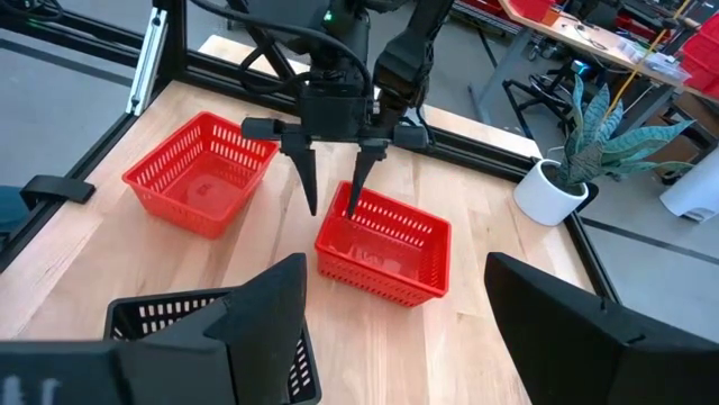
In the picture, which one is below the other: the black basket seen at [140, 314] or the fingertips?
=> the black basket seen at [140, 314]
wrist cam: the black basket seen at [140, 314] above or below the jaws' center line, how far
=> down: 13.6 centimeters
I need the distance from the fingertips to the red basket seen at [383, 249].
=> 36.9 centimeters
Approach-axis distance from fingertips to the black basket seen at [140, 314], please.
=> 15.6 centimeters
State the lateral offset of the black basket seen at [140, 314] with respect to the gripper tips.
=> left: 19.5 centimeters
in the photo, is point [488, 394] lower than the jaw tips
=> yes
